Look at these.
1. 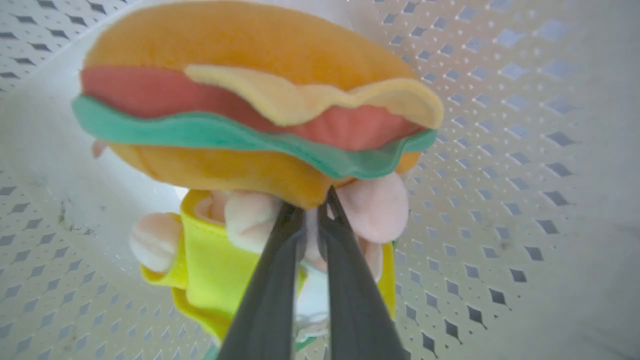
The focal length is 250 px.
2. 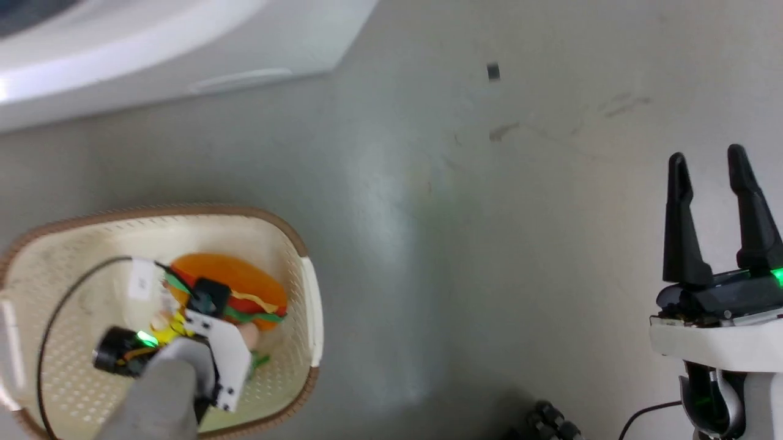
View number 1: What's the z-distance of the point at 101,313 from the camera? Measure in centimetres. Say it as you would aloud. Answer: Sixteen centimetres
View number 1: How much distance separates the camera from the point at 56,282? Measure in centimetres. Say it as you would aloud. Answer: Fifteen centimetres
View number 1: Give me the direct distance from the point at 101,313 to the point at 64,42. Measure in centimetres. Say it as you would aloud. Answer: Seventeen centimetres
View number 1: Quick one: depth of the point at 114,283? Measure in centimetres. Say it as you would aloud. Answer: Eighteen centimetres
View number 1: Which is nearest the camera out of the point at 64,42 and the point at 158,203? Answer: The point at 64,42
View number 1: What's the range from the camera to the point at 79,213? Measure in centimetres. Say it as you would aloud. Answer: Seventeen centimetres
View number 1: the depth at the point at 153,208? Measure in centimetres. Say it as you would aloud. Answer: Eighteen centimetres
